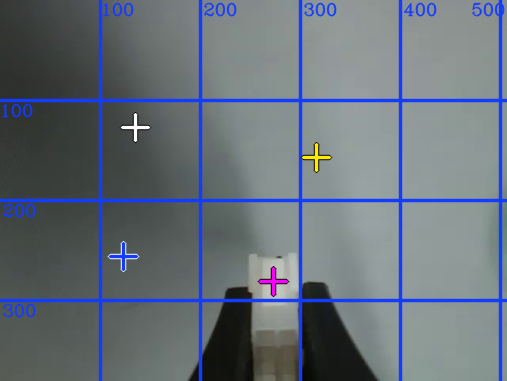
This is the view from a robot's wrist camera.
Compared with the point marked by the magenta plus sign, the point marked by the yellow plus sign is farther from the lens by 0.03 meters.
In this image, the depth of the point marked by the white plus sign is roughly 0.13 meters.
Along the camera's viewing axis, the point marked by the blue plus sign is 0.15 meters out.
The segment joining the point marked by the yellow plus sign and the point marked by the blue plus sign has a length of 0.07 meters.
